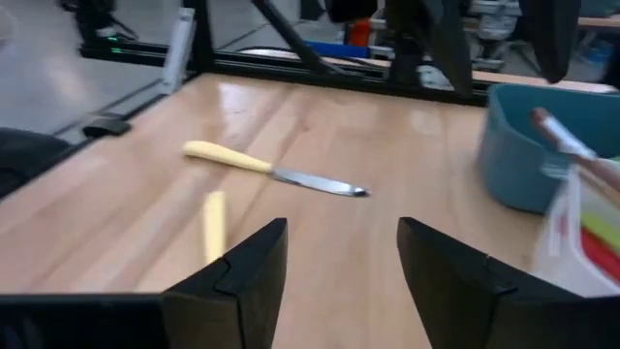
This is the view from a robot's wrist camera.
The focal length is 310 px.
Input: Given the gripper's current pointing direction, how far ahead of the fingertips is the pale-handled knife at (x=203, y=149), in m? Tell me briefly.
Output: Looks like 0.242 m.
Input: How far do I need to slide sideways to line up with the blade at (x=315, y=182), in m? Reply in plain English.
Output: 0.007 m to the left to line up with the blade at (x=315, y=182).
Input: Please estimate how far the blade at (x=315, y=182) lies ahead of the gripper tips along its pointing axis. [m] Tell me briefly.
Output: About 0.206 m.
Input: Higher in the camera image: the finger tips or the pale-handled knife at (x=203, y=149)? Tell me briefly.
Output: In the camera image, the pale-handled knife at (x=203, y=149) appears higher than the finger tips.
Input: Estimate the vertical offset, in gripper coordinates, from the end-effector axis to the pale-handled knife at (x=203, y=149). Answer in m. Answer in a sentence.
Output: The gripper's vertical error to the pale-handled knife at (x=203, y=149), expressed in its own frame, is 0.040 m down.
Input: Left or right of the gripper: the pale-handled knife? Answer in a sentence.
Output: It's left for the pale-handled knife.
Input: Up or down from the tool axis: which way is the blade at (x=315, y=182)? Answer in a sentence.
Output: In the gripper's own frame, pointing straight at the blade at (x=315, y=182) requires the gripper to move down.
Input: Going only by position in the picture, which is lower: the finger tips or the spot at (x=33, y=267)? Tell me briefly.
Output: In the picture, the spot at (x=33, y=267) appears lower than the finger tips.
